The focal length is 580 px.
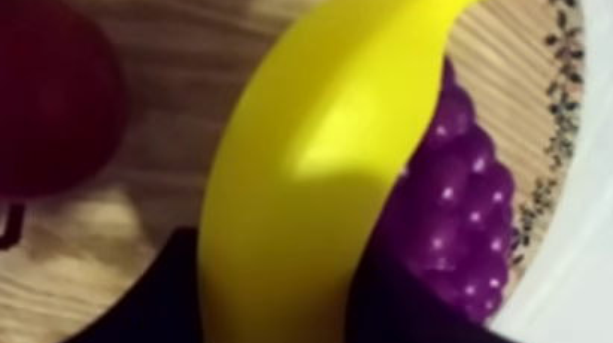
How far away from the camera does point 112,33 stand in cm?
16.1

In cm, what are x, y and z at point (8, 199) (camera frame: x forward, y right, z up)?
(12.7, -7.2, -0.8)

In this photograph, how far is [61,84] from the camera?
0.398 ft

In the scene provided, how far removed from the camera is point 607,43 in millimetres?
294

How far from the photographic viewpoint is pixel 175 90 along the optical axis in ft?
0.586

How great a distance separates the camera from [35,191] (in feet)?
0.424

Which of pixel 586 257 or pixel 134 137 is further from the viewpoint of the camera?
pixel 586 257

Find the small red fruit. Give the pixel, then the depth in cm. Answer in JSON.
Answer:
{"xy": [27, 96], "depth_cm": 11.8}

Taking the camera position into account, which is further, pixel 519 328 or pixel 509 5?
pixel 519 328

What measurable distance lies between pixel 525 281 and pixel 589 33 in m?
0.152

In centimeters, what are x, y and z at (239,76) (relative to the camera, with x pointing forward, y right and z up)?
(18.8, -2.2, 3.1)

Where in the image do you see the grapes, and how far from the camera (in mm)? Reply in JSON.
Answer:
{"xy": [457, 203], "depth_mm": 196}

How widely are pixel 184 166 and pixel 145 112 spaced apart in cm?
2.4

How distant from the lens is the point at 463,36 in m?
0.226

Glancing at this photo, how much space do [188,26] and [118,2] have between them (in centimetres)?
2.4

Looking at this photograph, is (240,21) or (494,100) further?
(494,100)

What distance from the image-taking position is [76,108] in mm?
125

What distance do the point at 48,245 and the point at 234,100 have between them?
0.080 meters

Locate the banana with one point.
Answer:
[336, 151]

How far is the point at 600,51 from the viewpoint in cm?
29.2
